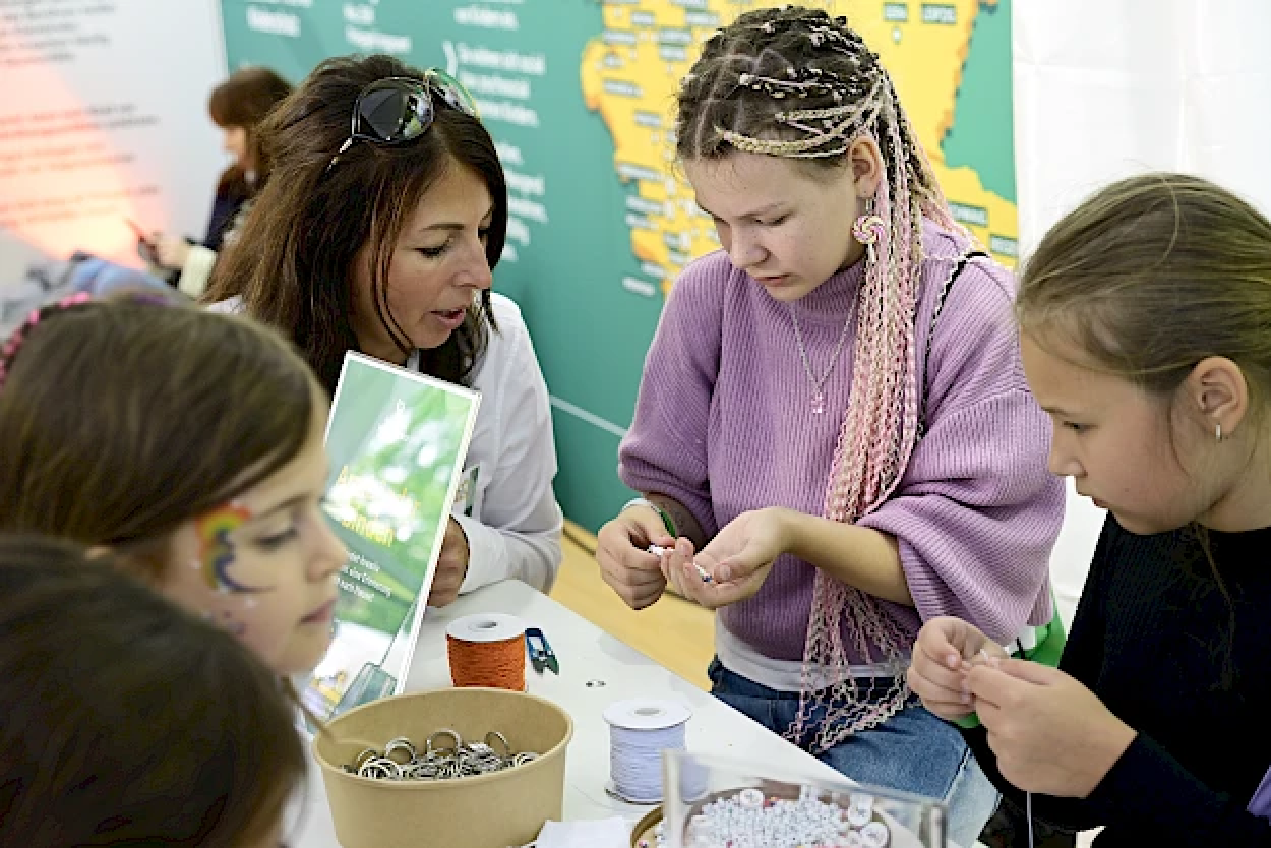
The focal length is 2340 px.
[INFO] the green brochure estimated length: 0.26 meters
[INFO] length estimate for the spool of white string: 0.07 meters
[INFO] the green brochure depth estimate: 1.85 meters
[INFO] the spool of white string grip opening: 0.05 meters
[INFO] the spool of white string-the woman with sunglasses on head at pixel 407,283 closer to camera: the spool of white string
